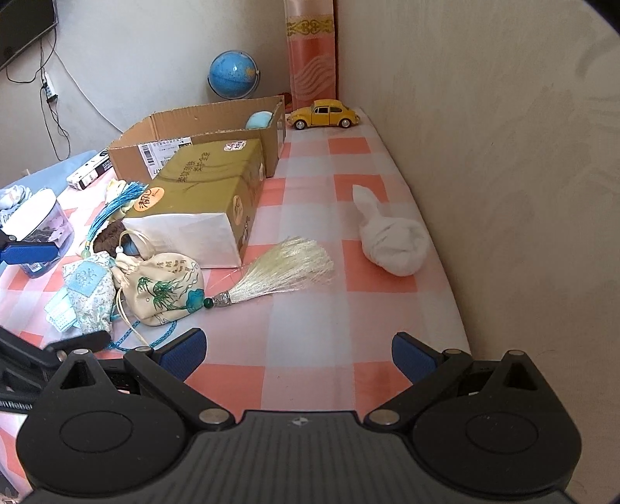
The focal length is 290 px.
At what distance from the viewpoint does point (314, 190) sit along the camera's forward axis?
305 millimetres

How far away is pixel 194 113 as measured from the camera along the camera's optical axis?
15.22 inches

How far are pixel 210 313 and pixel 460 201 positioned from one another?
21.4 cm

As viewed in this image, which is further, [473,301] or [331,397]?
[473,301]

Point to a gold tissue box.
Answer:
(205, 193)

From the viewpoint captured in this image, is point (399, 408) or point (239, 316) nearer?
point (399, 408)

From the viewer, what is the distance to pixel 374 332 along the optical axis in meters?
0.19

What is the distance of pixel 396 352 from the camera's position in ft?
0.41

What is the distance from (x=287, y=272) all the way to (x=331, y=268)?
0.03 metres

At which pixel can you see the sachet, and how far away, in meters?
(86, 294), 0.177 meters

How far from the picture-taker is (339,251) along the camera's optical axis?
24.2cm

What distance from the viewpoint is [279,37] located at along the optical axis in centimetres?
94.8

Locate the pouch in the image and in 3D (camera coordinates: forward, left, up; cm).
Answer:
[166, 286], at (18.9, 9.6, -1.4)

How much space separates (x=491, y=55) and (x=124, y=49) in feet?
4.95

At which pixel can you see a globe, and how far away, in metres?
(232, 73), 0.905 metres

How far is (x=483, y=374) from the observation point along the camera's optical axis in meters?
0.07

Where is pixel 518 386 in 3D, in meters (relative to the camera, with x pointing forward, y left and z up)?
(0.067, -0.069, -0.038)

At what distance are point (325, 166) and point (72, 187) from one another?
1.530 feet

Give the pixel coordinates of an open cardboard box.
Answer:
(202,132)

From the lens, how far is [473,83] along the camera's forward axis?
0.15m

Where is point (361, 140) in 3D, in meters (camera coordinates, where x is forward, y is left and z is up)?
(0.390, -0.088, 0.184)

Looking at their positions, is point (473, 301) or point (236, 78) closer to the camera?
point (473, 301)

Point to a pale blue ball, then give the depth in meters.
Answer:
(259, 119), 0.353 meters
